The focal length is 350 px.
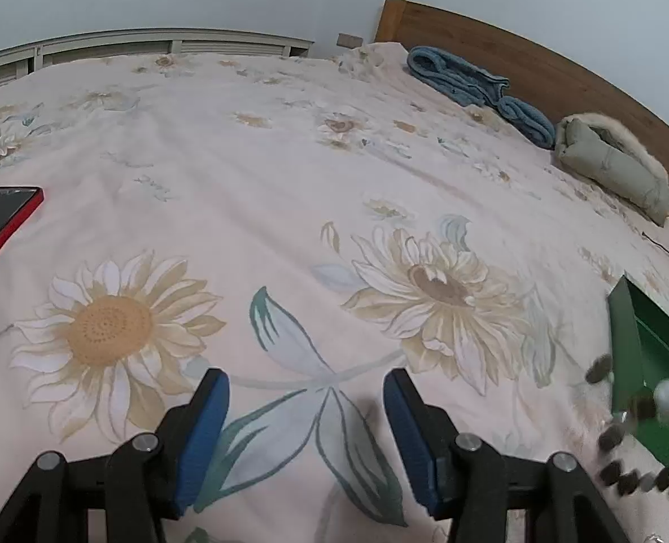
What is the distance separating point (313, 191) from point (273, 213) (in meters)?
0.057

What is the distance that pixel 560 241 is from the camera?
14.95 inches

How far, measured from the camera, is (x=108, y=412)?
9.9 centimetres

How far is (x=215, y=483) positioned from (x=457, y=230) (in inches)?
10.63

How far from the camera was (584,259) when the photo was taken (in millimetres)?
361

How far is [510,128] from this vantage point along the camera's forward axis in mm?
1119

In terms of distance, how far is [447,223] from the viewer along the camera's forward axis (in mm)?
300

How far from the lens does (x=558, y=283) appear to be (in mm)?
282

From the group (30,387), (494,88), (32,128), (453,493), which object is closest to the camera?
(453,493)

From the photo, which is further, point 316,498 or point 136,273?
point 136,273

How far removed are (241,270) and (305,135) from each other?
0.281 meters

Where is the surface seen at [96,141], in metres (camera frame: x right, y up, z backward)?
(-0.241, 0.138, -0.279)

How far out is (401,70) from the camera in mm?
1253

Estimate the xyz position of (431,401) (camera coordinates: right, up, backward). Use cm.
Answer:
(4.4, -5.8, -14.5)

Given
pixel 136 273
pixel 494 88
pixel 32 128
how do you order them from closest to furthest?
pixel 136 273 < pixel 32 128 < pixel 494 88

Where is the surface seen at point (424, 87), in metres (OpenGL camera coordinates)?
(0.363, 0.720, -1.198)

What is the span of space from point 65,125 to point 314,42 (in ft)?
6.537

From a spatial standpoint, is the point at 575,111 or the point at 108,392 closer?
the point at 108,392

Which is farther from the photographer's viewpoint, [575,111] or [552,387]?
[575,111]

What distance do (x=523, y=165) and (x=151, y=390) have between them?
89.2cm

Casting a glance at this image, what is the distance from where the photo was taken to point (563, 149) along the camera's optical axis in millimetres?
970

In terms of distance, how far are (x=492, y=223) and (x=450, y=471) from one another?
0.317 metres

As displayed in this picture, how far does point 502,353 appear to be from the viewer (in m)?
0.183
